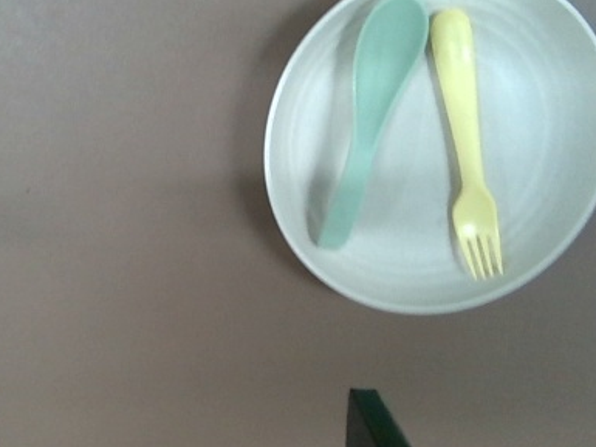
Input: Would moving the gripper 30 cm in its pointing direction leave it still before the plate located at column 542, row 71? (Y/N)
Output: N
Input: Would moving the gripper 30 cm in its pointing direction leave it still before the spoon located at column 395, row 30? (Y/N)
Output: N
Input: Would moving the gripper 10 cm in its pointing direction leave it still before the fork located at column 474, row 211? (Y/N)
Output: Y
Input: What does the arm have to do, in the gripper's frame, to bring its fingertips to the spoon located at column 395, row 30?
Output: Shift 111 mm right, 137 mm up and 172 mm forward.
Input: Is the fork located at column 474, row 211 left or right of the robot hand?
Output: From what I can see, right.
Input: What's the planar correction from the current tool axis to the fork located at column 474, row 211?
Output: The sideways and vertical offset from the gripper's axis to the fork located at column 474, row 211 is 170 mm right and 35 mm up.
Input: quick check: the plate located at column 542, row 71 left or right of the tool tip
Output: I'm going with right.
